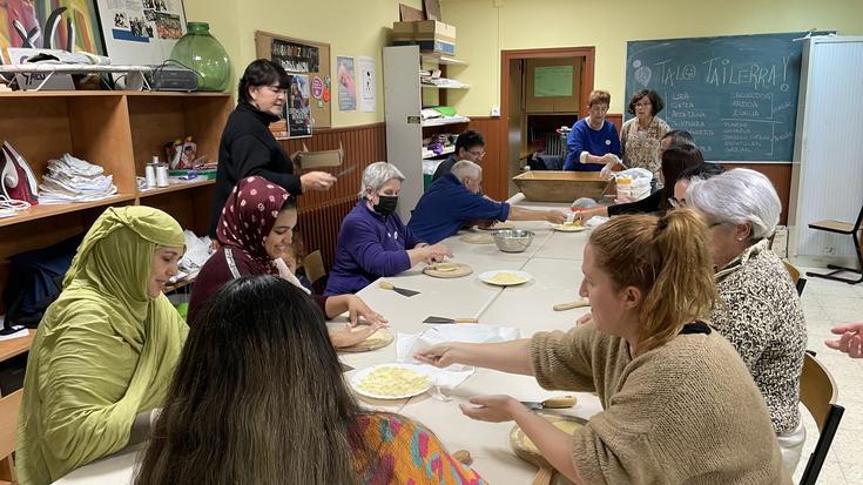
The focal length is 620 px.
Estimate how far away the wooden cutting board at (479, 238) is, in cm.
358.0
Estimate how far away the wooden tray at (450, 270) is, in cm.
284.0
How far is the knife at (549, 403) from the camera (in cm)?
152.6
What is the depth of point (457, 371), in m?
1.949
